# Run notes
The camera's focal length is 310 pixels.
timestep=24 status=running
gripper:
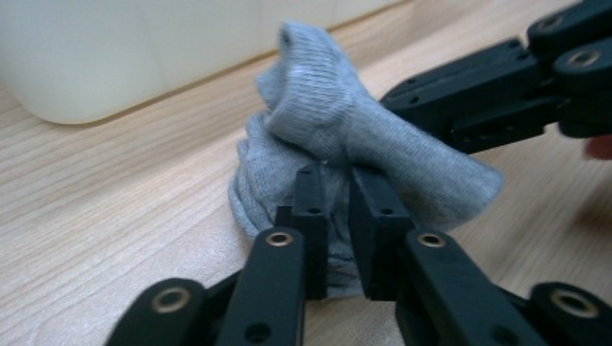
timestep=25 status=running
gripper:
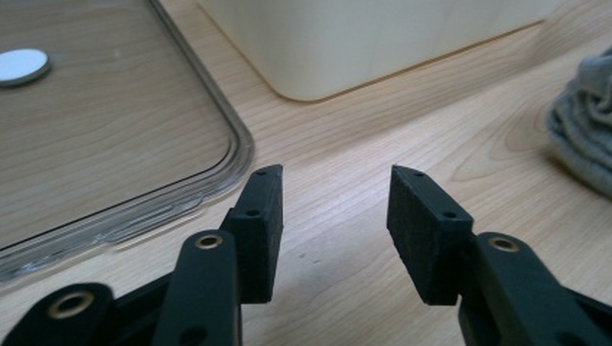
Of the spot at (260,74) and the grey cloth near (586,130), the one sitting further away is the spot at (260,74).
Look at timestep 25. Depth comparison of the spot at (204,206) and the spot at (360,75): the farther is the spot at (360,75).
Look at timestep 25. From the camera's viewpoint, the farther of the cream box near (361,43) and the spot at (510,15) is the spot at (510,15).
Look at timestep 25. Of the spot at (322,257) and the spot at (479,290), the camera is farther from the spot at (322,257).
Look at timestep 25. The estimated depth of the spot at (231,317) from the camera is 2 inches.
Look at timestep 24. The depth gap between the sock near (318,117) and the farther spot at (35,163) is 2 inches.
